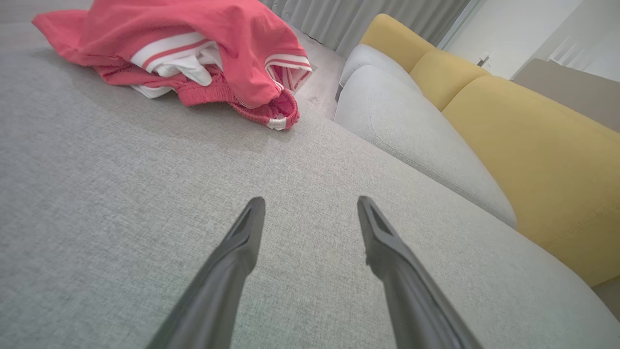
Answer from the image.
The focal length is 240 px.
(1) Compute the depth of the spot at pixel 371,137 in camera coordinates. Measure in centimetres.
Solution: 60.7 cm
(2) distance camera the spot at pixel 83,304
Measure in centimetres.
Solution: 10.5 cm
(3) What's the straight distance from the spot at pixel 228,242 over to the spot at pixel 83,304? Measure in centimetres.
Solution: 9.1 cm
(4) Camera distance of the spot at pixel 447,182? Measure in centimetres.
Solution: 60.7 cm
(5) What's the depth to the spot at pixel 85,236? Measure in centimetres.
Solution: 12.2 cm
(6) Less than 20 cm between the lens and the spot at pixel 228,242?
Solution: Yes
